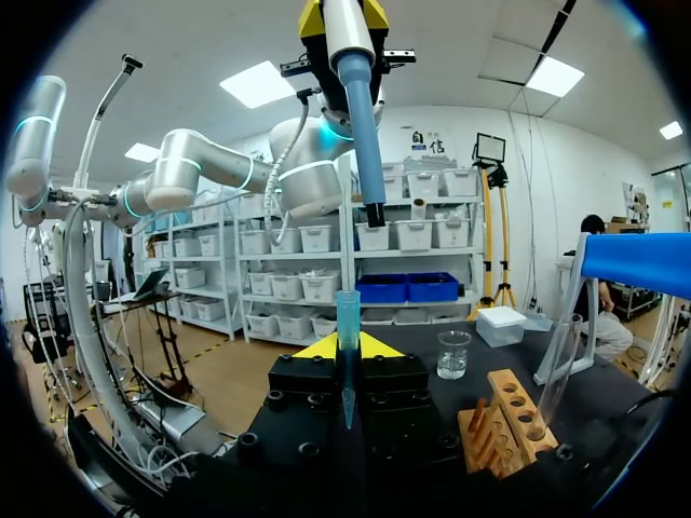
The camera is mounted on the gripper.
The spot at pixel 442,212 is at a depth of 2.05 meters.
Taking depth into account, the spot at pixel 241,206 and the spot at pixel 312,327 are 1.45 meters apart.
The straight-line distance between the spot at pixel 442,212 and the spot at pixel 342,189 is 0.97 meters.
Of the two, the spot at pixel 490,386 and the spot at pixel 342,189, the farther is the spot at pixel 342,189.
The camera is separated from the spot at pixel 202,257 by 2.27 meters.
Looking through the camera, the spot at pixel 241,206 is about 2.16 meters away.
